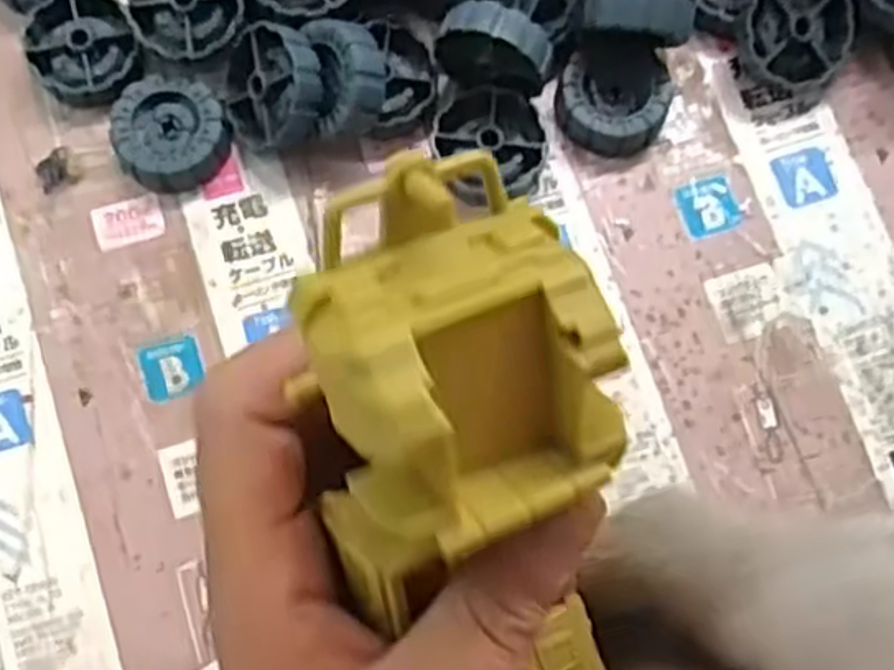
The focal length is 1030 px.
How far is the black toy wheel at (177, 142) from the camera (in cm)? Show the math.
Endpoints: (108, 133), (232, 133)
Actual size ≈ 4.2 cm
Apparent size = 232 − 108 = 124 px
Distance = focal length × actual size ÷ apparent size = 1030 × 4.2 ÷ 124 = 34.9 cm
